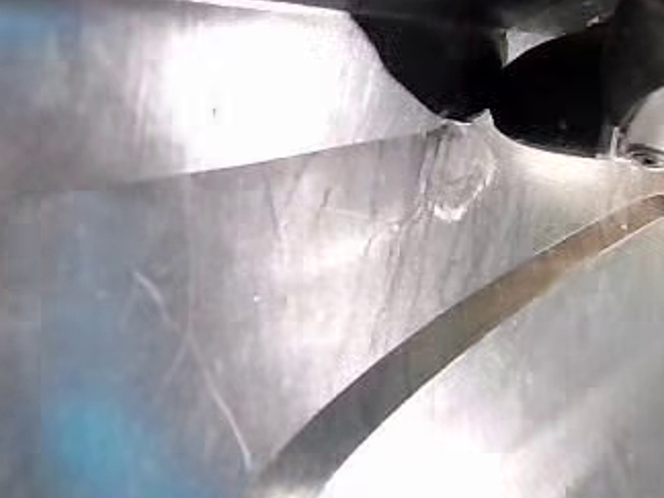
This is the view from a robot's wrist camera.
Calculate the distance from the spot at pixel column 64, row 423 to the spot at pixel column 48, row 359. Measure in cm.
Roughly 0.8 cm.

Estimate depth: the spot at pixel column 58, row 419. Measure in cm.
Roughly 7.4 cm from the viewpoint.

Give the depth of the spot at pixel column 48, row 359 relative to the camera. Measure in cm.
Roughly 7.3 cm.

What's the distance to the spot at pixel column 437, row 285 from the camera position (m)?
Depth: 0.109 m.

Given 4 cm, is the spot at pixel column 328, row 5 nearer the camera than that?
no

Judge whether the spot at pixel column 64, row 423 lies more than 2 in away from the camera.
yes

